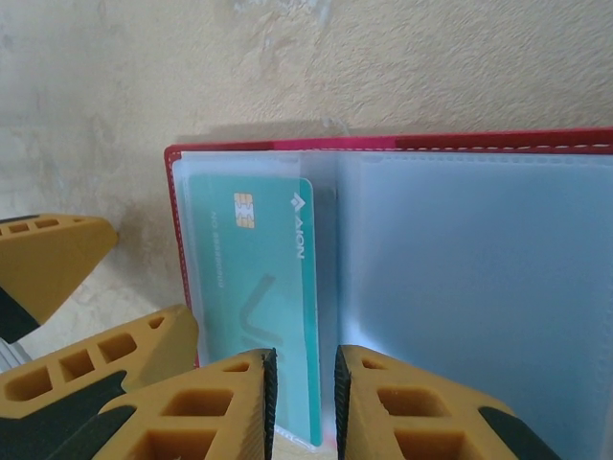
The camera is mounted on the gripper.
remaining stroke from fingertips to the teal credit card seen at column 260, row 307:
0.03 metres
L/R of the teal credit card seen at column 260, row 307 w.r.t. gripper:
left
